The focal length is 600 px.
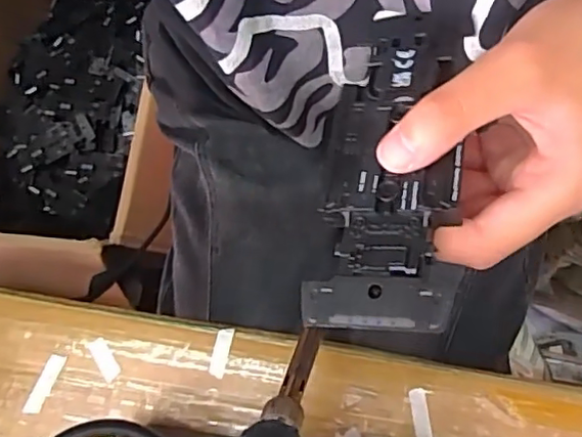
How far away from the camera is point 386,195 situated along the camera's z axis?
0.638 ft

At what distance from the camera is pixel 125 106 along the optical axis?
1030mm

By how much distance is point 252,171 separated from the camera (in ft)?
1.53

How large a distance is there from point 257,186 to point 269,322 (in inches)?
3.97

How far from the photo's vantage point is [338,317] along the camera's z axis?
18.6cm

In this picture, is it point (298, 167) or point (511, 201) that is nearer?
point (511, 201)

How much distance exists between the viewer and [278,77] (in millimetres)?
372

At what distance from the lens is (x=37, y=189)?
1054 millimetres

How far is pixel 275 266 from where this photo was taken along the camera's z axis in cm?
46.3

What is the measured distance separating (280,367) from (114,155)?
33.01 inches

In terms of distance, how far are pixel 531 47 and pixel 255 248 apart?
1.027 feet

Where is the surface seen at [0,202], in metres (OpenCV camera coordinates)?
(-0.463, -0.030, 1.074)

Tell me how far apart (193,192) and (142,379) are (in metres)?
0.25

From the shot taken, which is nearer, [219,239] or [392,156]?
[392,156]

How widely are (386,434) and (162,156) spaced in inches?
20.45

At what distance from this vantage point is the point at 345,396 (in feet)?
0.78

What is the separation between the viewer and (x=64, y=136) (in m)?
1.03

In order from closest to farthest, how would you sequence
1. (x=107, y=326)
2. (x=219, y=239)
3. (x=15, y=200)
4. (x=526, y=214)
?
(x=526, y=214) < (x=107, y=326) < (x=219, y=239) < (x=15, y=200)

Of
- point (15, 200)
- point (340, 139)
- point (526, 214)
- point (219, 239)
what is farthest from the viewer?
point (15, 200)

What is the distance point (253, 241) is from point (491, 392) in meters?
0.26

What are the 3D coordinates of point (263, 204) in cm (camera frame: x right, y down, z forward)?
(-1.9, -1.1, 46.4)

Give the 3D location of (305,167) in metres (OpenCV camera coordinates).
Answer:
(0.012, -0.040, 0.472)

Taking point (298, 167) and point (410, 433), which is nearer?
point (410, 433)
